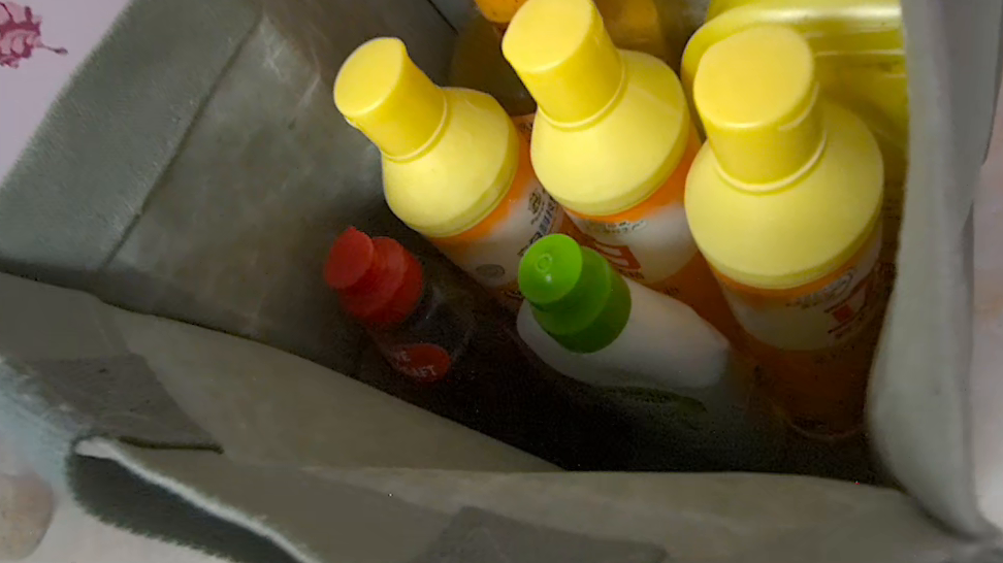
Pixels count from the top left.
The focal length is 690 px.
Prompt: Does a 0.03 meters opening suffice to grasp the yellow cap seen at (447, 137) across its width?
a) Yes b) No
Response: b) No

Prompt: How far does the grey-green bag seen at (172, 387) sit from the yellow cap seen at (447, 137)?
a) 0.08 meters b) 0.27 meters c) 0.18 meters d) 0.12 meters
Response: d) 0.12 meters

Prompt: Give me the depth of the grey-green bag.
a) 0.34 meters b) 0.08 meters c) 0.17 meters
Response: c) 0.17 meters

